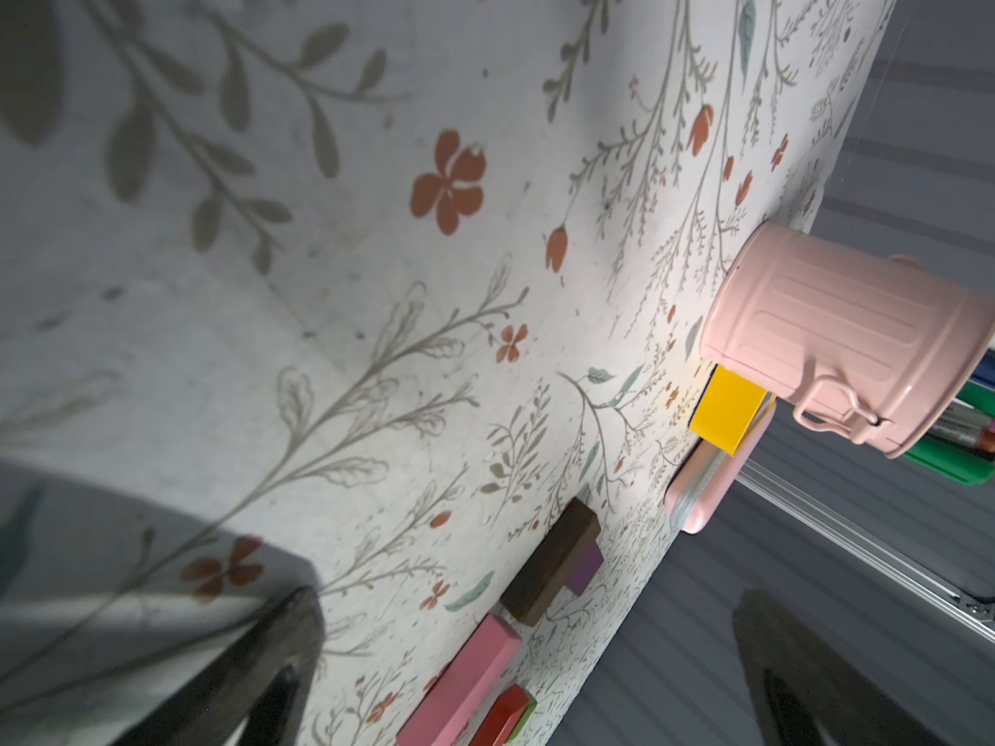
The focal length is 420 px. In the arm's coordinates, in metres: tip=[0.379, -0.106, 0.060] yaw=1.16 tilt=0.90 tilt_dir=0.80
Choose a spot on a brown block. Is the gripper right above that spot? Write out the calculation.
Brown block: at (540, 581)
Where the gripper would land: (418, 500)
Error right in the picture: about 0.039 m
Error up in the picture: about -0.104 m
Picture right, in the arm's axes = (cos(yaw), sin(yaw)) = (cos(1.16), sin(1.16)) = (0.399, 0.917)
Picture up, in the arm's axes = (-sin(yaw), cos(yaw)) = (-0.917, 0.399)
Move = error right * picture right + error up * picture up = 0.039 * (0.399, 0.917) + (-0.104) * (-0.917, 0.399) = (0.111, -0.006) m
New position = tip + move = (0.379, -0.106) + (0.111, -0.006) = (0.490, -0.112) m
Length of the move = sqrt(0.111^2 + (-0.006)^2) = 0.111 m
Lined up (within 0.02 m)? 0.111 >= 0.02, so no
